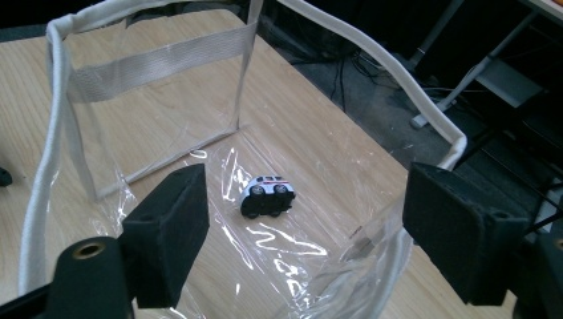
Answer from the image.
How wide should I open the fingers to get around the small black-and-white toy car seen at (266,196)?

Roughly 6.0 cm.

